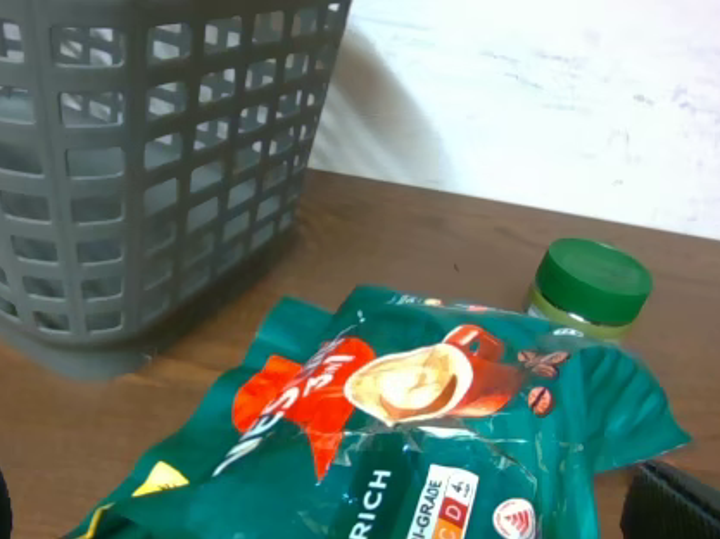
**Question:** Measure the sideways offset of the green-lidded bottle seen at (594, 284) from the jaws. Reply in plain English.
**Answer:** 158mm right to line up with the green-lidded bottle seen at (594, 284).

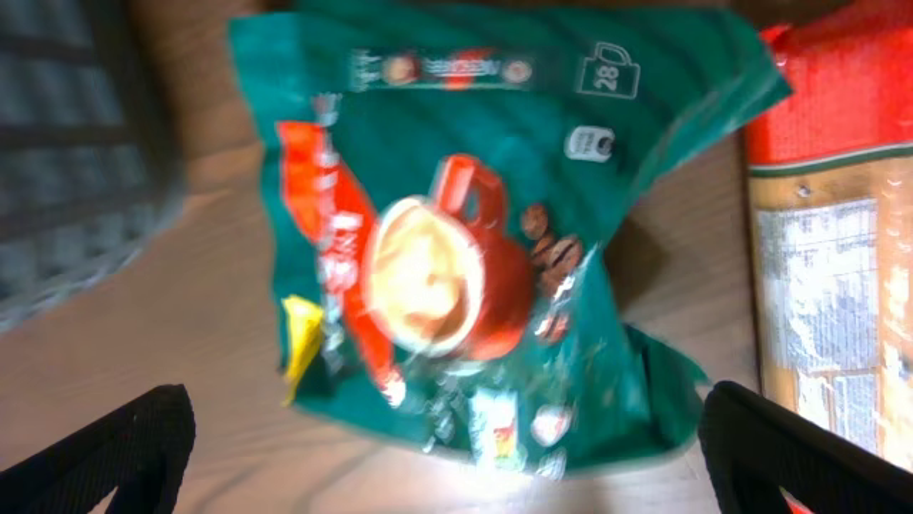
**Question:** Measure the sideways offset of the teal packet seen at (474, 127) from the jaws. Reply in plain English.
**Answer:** 7mm right to line up with the teal packet seen at (474, 127).

